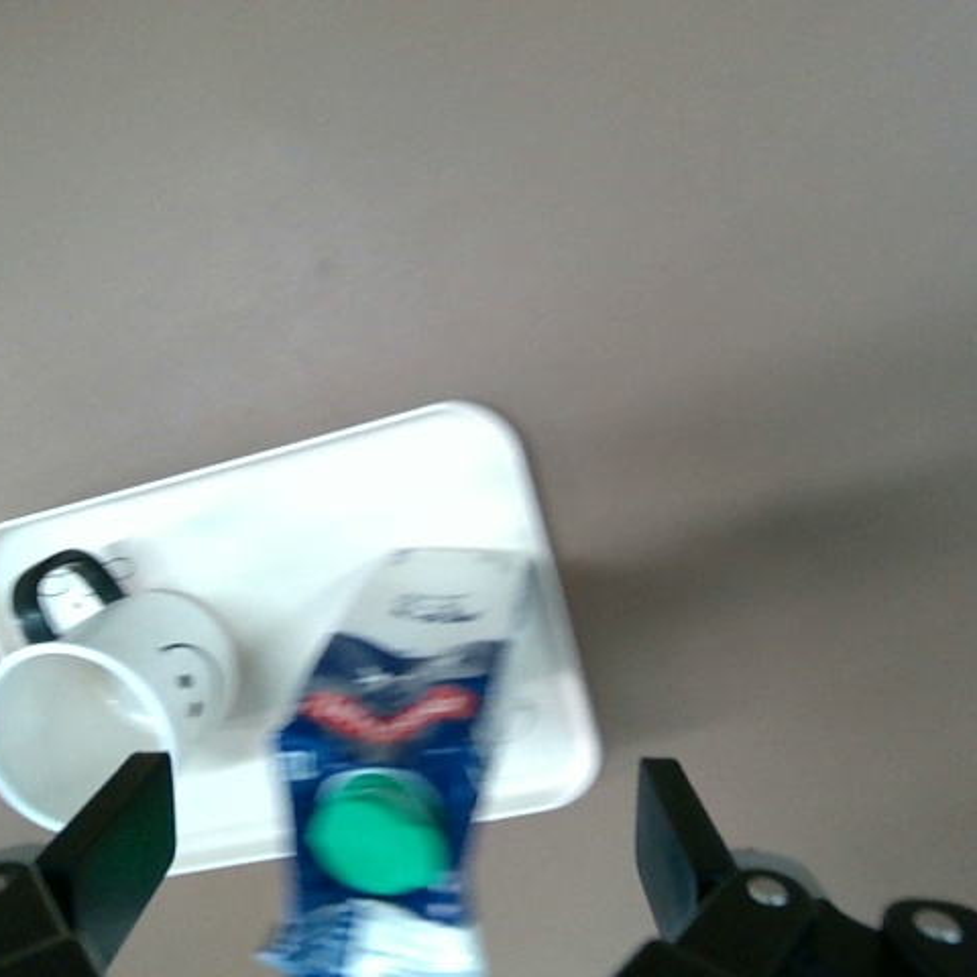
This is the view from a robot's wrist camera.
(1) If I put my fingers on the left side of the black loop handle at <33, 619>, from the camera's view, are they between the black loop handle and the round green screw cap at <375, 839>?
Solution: no
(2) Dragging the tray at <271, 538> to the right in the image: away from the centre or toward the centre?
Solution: toward the centre
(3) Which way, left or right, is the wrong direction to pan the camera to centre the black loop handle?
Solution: right
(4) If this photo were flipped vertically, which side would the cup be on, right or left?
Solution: left
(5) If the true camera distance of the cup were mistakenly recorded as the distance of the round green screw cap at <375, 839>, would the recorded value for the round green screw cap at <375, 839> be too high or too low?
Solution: too high
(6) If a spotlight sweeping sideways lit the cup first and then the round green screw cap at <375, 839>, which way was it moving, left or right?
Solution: right
